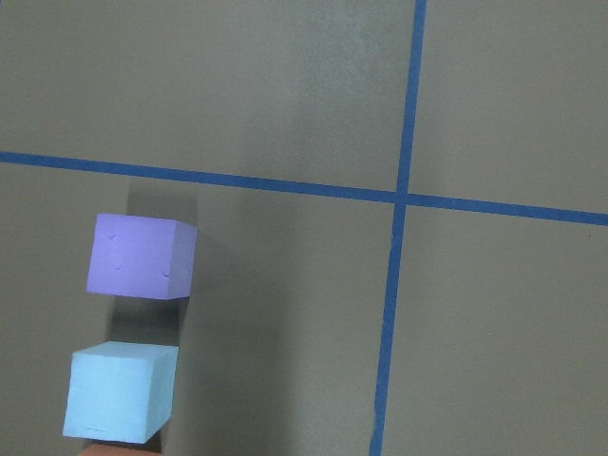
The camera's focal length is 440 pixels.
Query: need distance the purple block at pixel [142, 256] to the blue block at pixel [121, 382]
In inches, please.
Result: 3.6
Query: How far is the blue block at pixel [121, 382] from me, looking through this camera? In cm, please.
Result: 31.8
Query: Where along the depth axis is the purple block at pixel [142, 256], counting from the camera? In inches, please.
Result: 12.9
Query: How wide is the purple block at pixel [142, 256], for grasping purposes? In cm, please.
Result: 7.9
